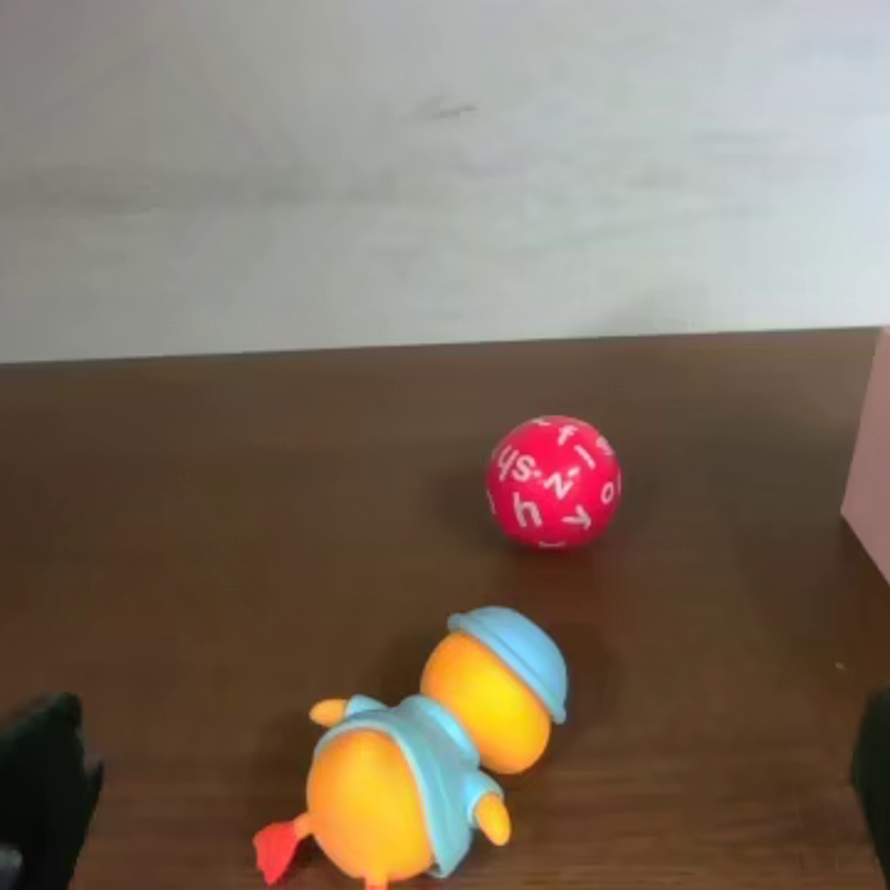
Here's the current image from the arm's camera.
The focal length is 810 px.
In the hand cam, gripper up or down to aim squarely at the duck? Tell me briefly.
Down.

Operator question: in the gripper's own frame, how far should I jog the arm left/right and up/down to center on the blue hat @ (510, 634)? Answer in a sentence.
The gripper should go 1.1 cm to the right and 11.4 cm down.

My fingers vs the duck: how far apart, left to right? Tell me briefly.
Roughly 2.4 cm to the left.

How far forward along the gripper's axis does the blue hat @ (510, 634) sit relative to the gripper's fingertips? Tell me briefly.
It's 15.8 cm.

